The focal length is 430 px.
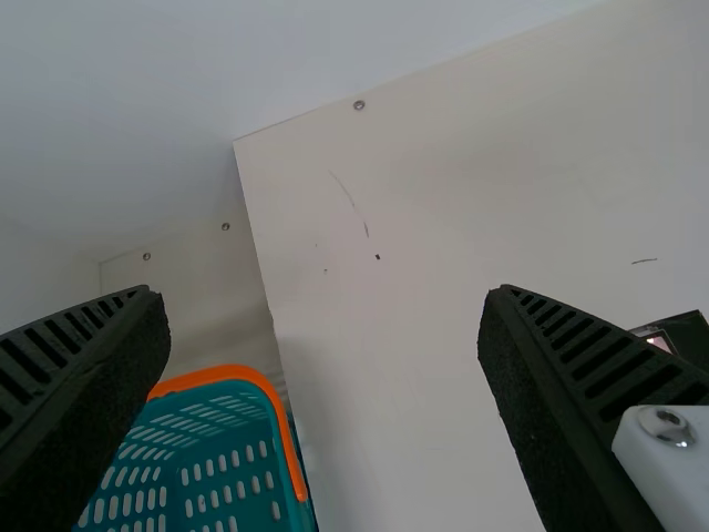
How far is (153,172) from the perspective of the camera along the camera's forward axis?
56.6 cm

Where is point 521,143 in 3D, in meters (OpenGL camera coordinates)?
(0.186, 0.129, -0.480)

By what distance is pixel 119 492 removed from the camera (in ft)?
1.543

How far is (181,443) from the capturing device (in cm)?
53.1

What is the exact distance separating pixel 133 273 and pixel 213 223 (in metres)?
0.151

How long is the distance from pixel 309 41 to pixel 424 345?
0.341 m

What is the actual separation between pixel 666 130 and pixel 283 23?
0.417 metres

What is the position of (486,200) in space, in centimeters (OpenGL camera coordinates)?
(14.2, 6.4, -46.4)

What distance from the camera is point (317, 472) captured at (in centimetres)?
39.8

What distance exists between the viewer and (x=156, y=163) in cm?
55.4

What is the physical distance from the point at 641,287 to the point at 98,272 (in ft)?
2.452

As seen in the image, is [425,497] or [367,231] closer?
[425,497]

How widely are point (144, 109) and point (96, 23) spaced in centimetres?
10.2

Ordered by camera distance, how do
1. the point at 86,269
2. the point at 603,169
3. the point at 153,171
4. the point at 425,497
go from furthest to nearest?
the point at 86,269
the point at 153,171
the point at 603,169
the point at 425,497

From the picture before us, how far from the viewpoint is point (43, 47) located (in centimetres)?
39.2

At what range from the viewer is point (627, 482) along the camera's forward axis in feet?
0.201

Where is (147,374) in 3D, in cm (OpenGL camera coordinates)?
(-4.9, -2.7, -10.3)

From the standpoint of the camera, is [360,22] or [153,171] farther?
[153,171]

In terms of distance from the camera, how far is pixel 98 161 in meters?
0.525

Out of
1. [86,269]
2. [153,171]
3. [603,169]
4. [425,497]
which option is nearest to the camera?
[425,497]

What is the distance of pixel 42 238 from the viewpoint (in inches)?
24.16

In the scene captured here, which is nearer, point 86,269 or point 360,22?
point 360,22

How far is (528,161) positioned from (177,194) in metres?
0.469
